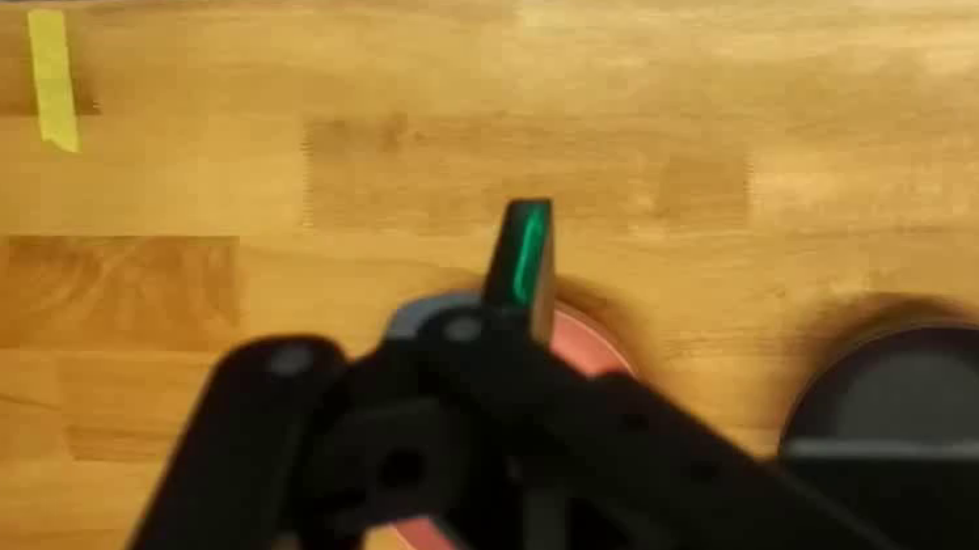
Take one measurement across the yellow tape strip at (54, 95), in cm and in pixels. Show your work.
Real span ≈ 8.8 cm
Opposite edges: (45, 9), (61, 147)
Span in the image = √((61 - 45)² + (147 - 9)²) = 139 px
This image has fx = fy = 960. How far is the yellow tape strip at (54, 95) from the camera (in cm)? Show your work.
Distance from the camera = focal length × real span / span in the image = 960 × 8.8 / 139 = 60.8 cm
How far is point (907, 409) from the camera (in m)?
0.566
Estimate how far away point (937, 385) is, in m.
0.562
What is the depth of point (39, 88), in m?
0.615
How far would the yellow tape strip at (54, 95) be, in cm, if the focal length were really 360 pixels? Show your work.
Distance from the camera = focal length × real span / span in the image = 360 × 8.8 / 139 = 22.8 cm
